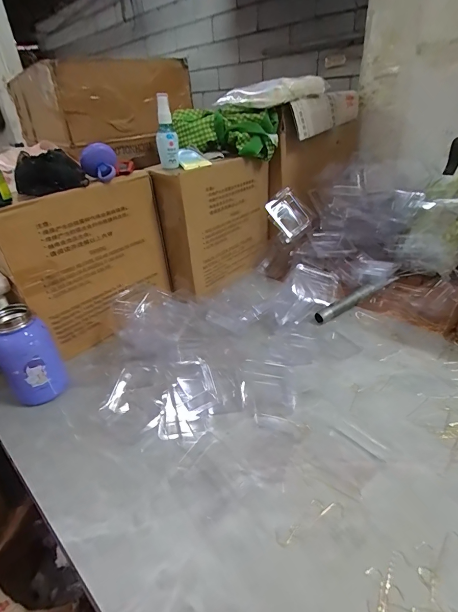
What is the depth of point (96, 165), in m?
0.549
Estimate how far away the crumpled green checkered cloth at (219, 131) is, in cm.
71.5
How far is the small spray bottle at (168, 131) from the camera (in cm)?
61.8
